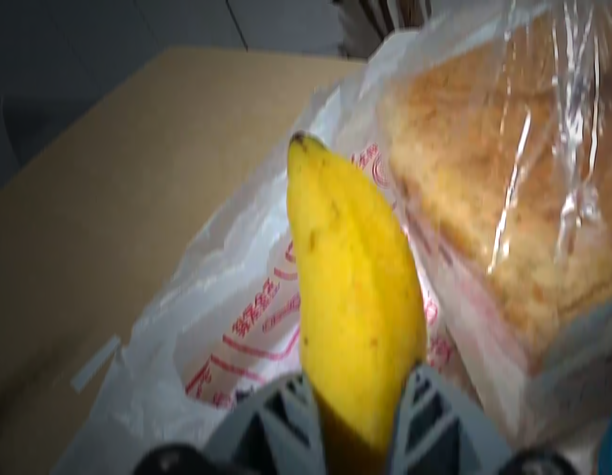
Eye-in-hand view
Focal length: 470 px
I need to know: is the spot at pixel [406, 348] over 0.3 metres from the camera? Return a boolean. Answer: False
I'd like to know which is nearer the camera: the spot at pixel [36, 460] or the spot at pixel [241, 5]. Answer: The spot at pixel [36, 460]
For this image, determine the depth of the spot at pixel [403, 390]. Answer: 0.104 metres
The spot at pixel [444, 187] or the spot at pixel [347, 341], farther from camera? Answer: The spot at pixel [444, 187]
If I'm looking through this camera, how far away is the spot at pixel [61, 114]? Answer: 2.053 metres
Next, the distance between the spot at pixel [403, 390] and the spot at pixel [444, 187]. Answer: 0.069 metres
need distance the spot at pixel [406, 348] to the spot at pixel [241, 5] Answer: 2.298 metres
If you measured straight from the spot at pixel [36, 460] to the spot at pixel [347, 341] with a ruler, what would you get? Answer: 0.280 metres
